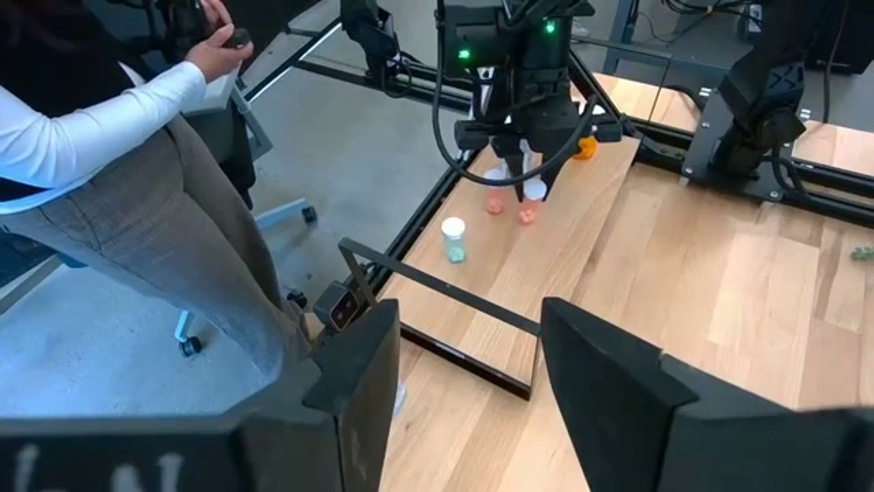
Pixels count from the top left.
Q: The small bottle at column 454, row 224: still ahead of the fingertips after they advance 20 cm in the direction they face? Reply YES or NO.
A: YES
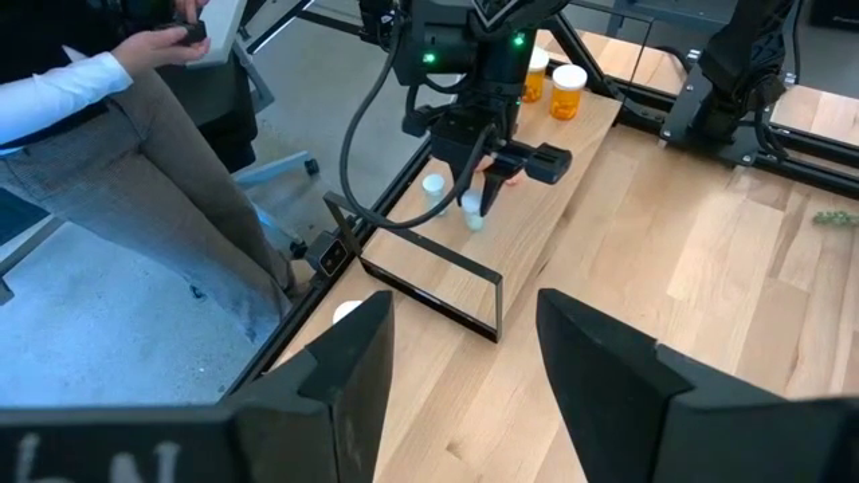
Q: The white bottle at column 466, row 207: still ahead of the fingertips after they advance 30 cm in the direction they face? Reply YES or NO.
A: YES
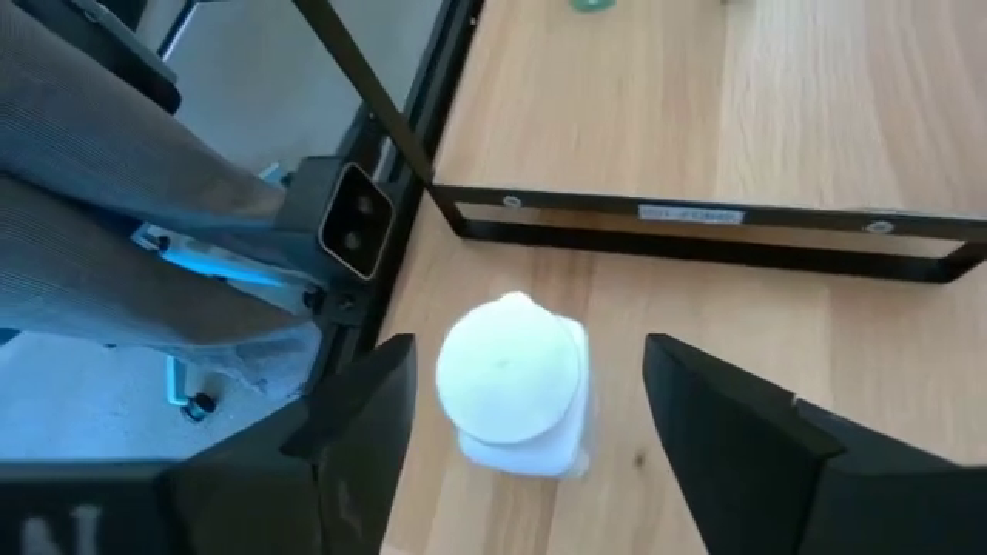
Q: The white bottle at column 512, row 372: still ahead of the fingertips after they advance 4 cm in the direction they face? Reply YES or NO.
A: NO
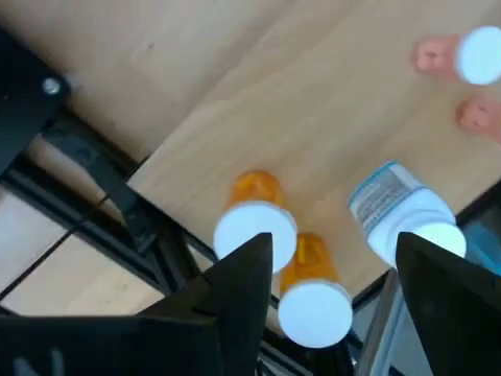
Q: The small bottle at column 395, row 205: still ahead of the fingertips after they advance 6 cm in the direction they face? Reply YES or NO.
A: YES
